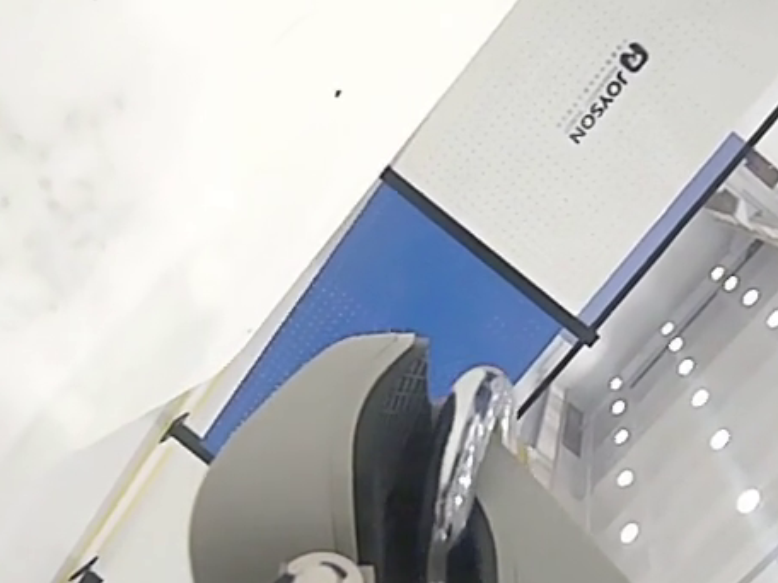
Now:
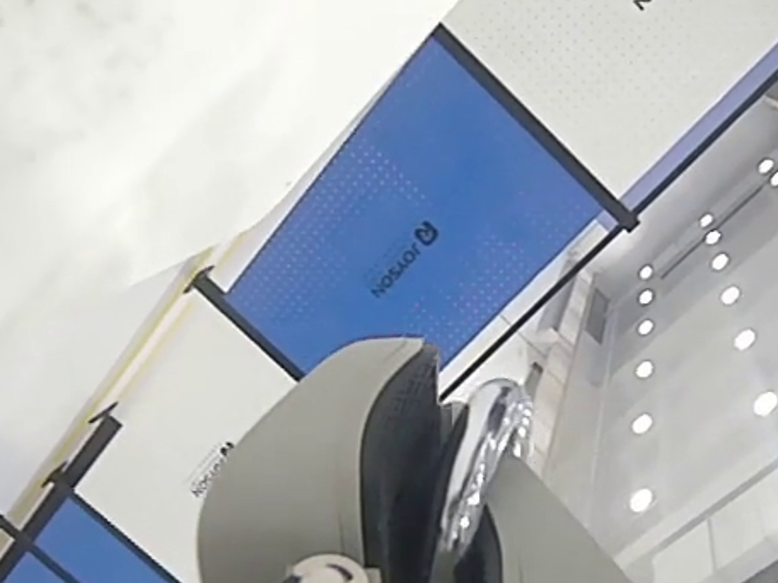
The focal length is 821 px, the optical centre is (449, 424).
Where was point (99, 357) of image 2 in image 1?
[77, 516]
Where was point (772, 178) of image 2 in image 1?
[724, 283]
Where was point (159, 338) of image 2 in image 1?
[137, 488]
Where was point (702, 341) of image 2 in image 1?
[678, 445]
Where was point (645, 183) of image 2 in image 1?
[601, 298]
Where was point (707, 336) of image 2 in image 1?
[682, 440]
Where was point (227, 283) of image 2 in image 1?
[203, 428]
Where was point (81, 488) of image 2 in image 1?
out of view
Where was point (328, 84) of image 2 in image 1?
[279, 240]
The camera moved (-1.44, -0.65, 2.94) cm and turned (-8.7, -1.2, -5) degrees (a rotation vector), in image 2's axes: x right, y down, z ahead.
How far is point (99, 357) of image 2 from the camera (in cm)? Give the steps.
In image 1: (77, 516)
Lens distortion: small
With the camera's turn undone = (77, 516) rotated by (8.7, 1.2, 5) degrees = (97, 359)
Shift in x = 97 - 99 = -2 px, too small to triangulate
Depth by eye ~ 354.4 cm
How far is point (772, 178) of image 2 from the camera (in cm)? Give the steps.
In image 1: (724, 283)
Lens distortion: small
With the camera's turn undone = (724, 283) rotated by (8.7, 1.2, 5) degrees = (771, 176)
Shift in y = 176 - 178 = -2 px, too small to triangulate
Depth by eye ~ 1111.3 cm
